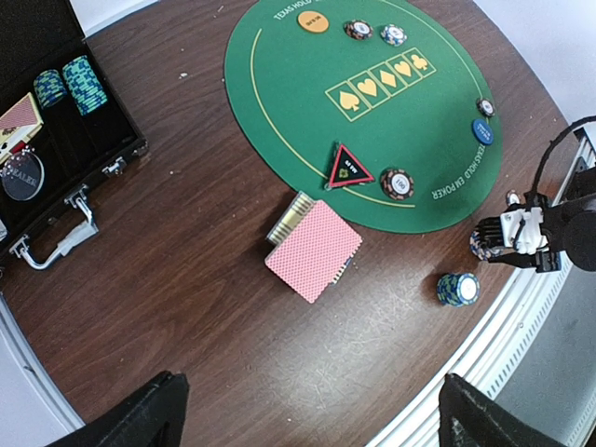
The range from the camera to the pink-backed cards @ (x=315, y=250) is 32 cm.
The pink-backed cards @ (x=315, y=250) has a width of 9 cm.
